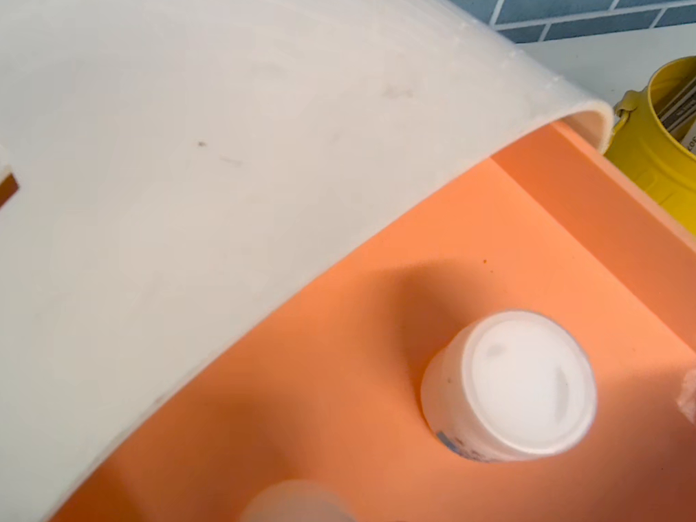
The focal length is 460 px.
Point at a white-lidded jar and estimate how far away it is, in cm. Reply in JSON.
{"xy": [507, 395], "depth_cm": 10.9}
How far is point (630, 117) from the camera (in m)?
0.291
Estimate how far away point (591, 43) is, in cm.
46.2
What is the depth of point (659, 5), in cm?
47.3
